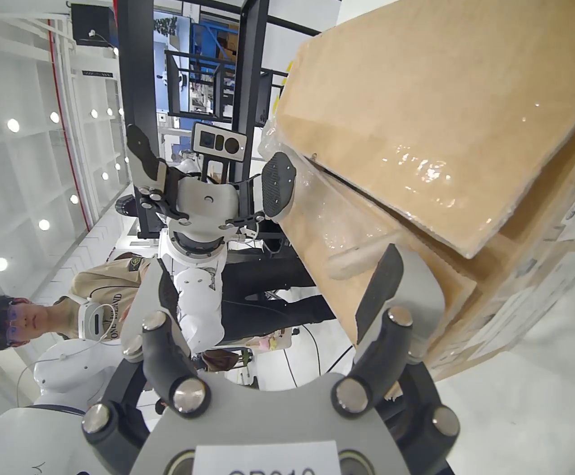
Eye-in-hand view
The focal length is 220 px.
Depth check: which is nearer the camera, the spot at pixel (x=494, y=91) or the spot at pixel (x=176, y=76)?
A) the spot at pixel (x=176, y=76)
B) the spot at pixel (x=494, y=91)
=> B)
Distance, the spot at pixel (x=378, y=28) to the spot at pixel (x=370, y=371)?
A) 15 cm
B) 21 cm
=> B)
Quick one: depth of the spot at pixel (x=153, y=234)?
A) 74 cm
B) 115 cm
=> A)
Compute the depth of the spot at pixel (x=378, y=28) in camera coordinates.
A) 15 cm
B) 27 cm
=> A)
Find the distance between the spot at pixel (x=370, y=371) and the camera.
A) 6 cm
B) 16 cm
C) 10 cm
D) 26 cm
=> A)
